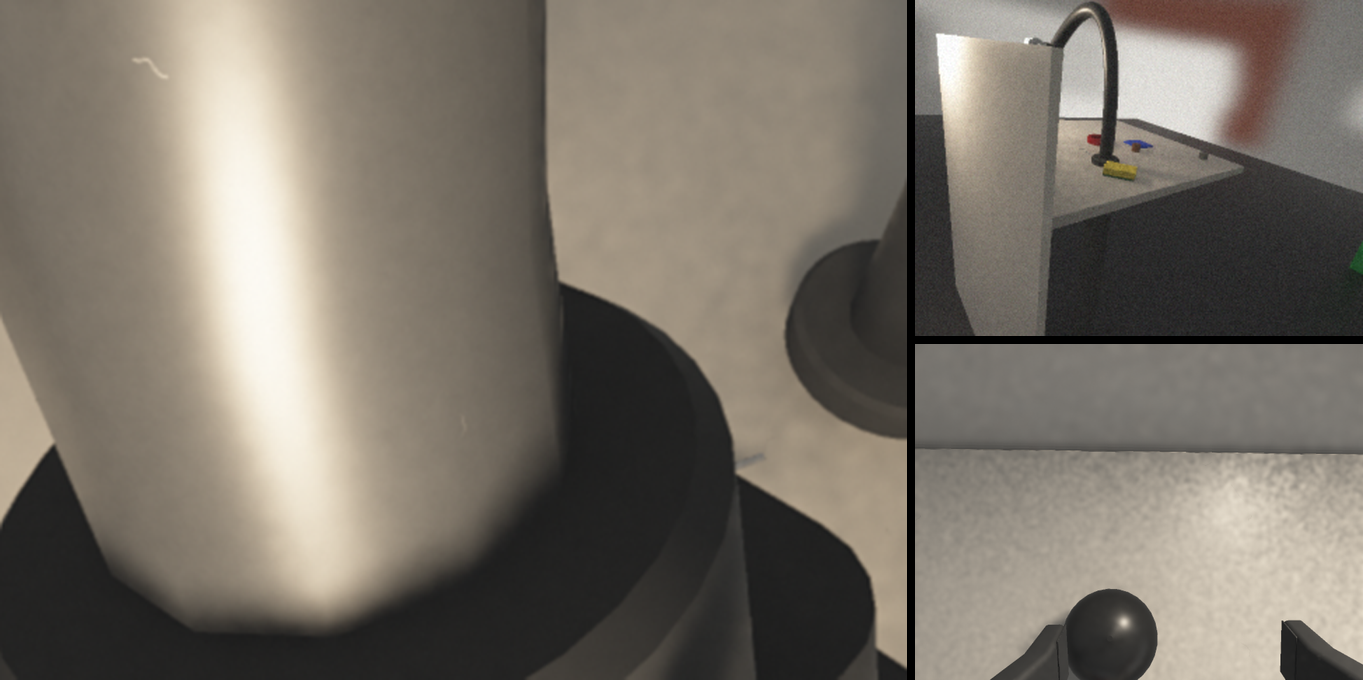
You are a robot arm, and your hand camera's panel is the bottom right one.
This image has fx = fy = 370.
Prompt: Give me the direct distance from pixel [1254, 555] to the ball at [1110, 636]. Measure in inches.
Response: Around 6.0 inches.

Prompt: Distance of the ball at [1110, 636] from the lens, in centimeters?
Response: 22.6 centimeters from the camera.

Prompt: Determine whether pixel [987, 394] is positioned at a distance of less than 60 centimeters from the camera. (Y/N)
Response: Y

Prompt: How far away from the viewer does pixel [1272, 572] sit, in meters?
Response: That's 0.314 meters.

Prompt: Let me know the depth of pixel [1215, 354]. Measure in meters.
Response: Approximately 0.226 meters.

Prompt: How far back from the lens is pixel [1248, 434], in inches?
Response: Estimated at 12.7 inches.

